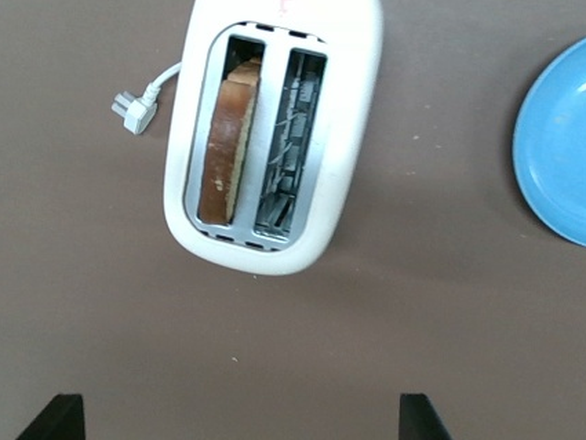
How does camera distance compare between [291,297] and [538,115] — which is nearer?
[538,115]

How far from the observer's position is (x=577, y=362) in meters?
0.55

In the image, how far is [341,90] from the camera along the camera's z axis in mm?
346

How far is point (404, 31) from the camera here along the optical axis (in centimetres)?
48.2

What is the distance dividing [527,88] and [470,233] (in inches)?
5.65

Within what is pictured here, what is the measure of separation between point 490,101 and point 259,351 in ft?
1.14

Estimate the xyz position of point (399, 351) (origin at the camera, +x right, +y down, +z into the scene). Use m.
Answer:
(0.111, 0.137, 0.568)

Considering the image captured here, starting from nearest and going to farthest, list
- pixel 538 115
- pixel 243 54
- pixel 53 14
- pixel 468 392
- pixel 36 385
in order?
pixel 243 54 < pixel 538 115 < pixel 53 14 < pixel 468 392 < pixel 36 385

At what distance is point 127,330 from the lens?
602mm

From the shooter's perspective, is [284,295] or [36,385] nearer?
[284,295]

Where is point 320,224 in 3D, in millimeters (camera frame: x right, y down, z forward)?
(19, 3, 373)

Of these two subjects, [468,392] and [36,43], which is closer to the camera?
[36,43]

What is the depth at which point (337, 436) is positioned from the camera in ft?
1.99

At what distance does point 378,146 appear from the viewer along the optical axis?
1.684 feet

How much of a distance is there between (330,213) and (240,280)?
8.78 inches

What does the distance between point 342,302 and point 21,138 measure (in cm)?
38.1

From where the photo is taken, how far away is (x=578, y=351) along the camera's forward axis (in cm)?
54.4

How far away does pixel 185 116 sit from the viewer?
0.36 metres

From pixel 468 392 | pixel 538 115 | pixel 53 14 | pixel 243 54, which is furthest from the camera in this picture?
pixel 468 392

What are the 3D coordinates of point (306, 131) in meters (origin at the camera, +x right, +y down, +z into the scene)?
(0.010, -0.063, 0.377)

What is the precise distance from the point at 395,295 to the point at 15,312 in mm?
433

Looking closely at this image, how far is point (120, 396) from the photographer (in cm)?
62.8

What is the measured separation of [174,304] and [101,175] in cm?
15.9
